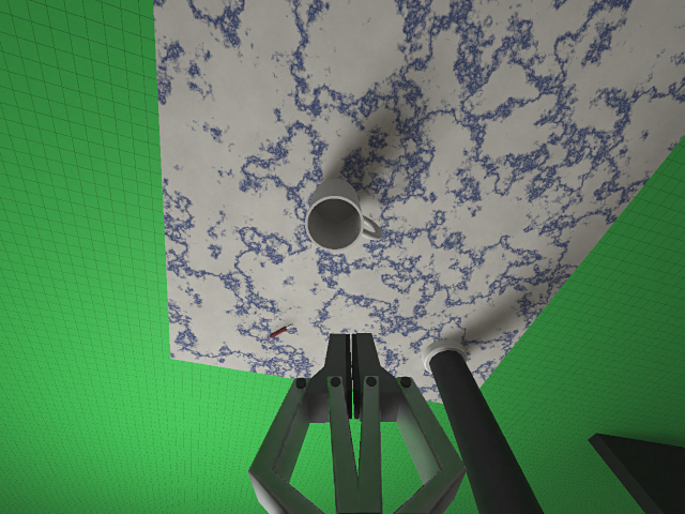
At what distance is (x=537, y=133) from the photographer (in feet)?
1.150

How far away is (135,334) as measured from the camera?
1373 mm

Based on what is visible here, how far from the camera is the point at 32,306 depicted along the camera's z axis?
4.184 ft

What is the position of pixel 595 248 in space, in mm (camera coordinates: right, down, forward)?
(1169, -37, 1176)

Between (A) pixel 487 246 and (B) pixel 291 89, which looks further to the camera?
(A) pixel 487 246

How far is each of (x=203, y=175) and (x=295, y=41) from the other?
21.1 centimetres

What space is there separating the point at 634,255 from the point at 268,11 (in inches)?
68.28

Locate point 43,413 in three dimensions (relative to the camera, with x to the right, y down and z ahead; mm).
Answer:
(-1976, 1036, 1682)

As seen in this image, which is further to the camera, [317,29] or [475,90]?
[475,90]

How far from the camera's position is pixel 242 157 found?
35.9cm

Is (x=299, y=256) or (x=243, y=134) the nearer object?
(x=243, y=134)

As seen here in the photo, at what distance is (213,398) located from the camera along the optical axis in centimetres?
163.9

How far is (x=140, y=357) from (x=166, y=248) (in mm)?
1462

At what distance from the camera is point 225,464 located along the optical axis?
202.3 centimetres

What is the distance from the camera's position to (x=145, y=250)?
1.140m

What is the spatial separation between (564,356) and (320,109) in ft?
6.385

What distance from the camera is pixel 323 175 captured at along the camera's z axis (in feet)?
1.220
